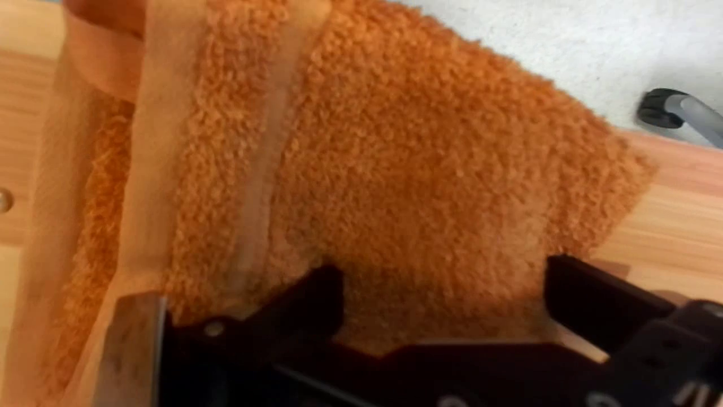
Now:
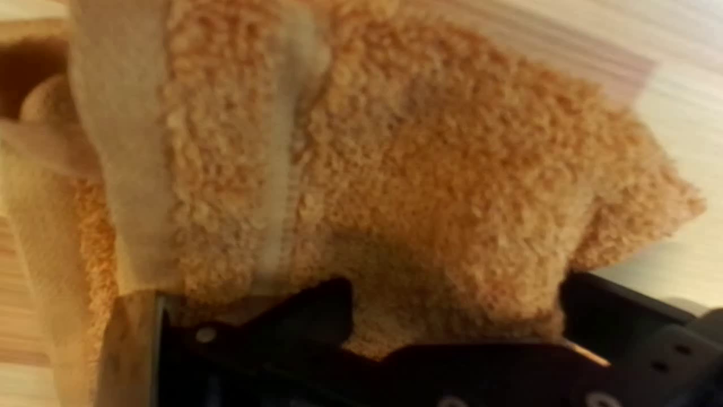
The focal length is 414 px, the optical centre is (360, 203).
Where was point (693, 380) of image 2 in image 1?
on the gripper
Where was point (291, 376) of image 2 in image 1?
on the gripper
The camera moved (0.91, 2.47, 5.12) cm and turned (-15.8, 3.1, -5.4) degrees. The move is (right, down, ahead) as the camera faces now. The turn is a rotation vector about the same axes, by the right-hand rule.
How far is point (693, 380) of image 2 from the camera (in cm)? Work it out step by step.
In image 1: it moves with the camera, so can't triangulate
Estimated depth: about 7.4 cm
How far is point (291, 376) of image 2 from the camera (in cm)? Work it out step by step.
In image 1: it moves with the camera, so can't triangulate
Estimated depth: about 7.7 cm
